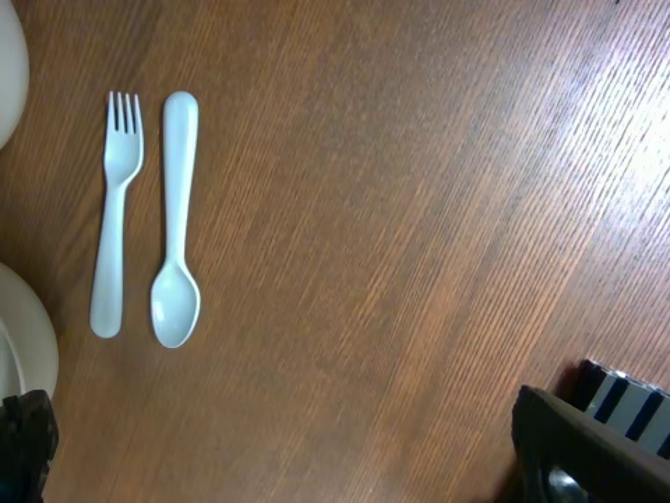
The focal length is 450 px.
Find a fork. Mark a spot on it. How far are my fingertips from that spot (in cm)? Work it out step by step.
Where the fingertips would meet: pixel (271, 416), depth ≈ 9.5 cm
Fork: pixel (123, 158), depth ≈ 29.0 cm
Ahead = object depth - fingertip depth = 29.0 - 9.5 = 19.5 cm
Right of the fingertips ≈ -9.5 cm
Down from the fingertips ≈ -9.3 cm
Total distance = sqrt(ahead^2 + right^2 + down^2) = sqrt(19.5^2 + (-9.5)^2 + (-9.3)^2) = 23.6 cm
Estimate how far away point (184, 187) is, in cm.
28.5
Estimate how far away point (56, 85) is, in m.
0.293
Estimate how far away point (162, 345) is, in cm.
31.1
